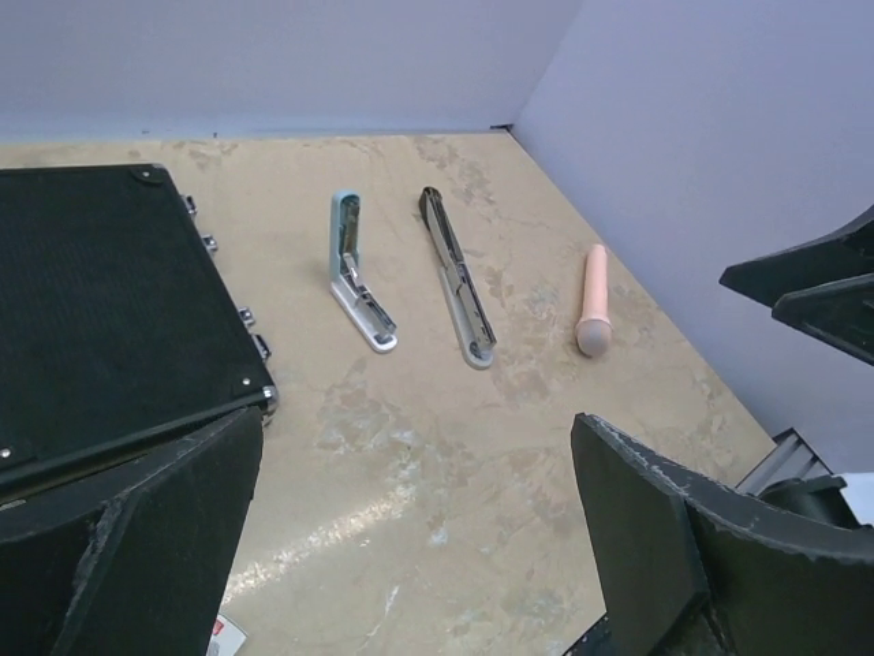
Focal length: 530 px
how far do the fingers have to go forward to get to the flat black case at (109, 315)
21.1 centimetres

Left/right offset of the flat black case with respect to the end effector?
left 25.8 centimetres

